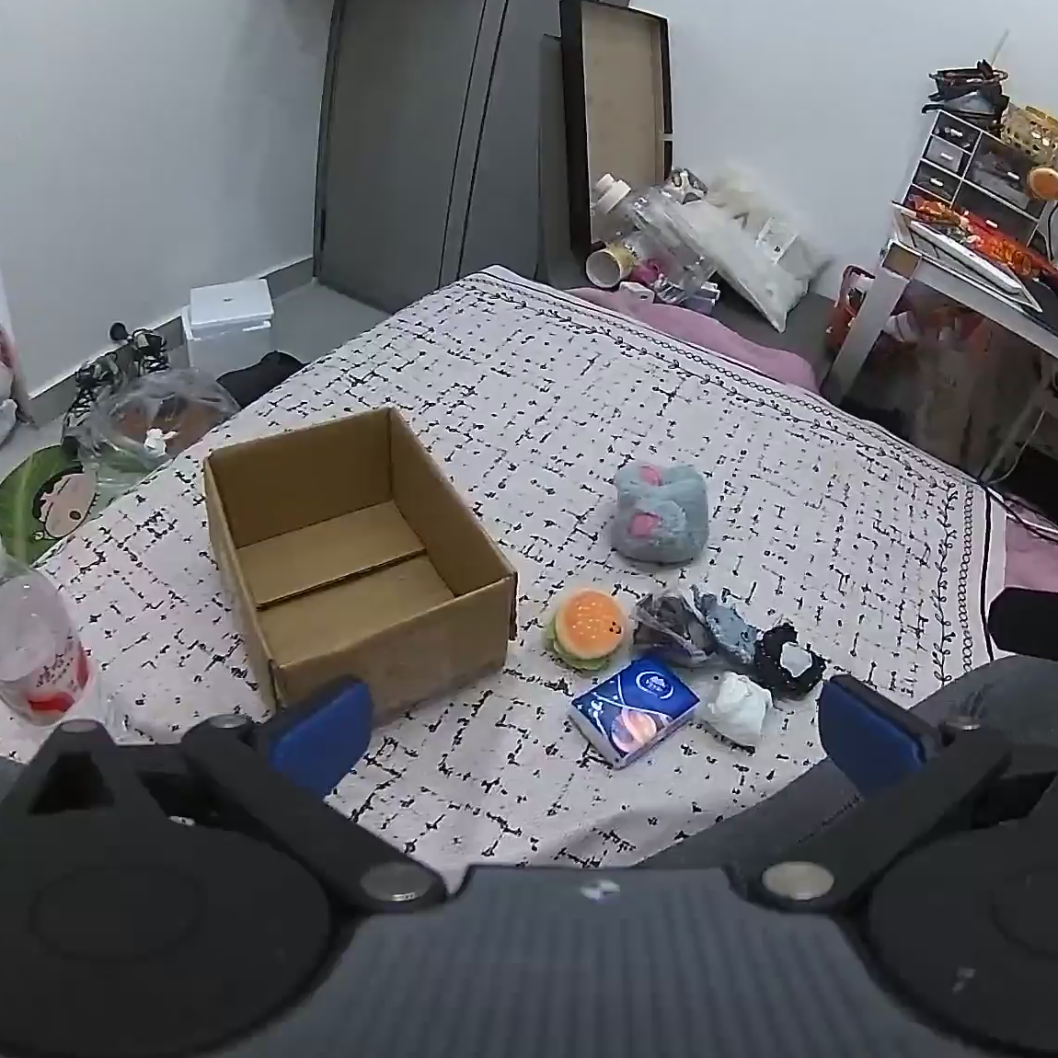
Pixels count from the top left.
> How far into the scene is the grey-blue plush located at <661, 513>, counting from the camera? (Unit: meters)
0.518 meters from the camera.
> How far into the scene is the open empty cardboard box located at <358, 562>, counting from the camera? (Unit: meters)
0.504 meters from the camera.
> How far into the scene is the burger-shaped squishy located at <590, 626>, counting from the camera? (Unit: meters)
0.462 meters from the camera.
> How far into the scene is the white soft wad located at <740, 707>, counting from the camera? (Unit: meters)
0.436 meters from the camera.
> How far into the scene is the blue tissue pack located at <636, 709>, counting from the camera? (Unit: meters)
0.429 meters from the camera.
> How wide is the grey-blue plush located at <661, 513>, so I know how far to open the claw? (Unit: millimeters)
The grey-blue plush located at <661, 513>: about 79 millimeters.
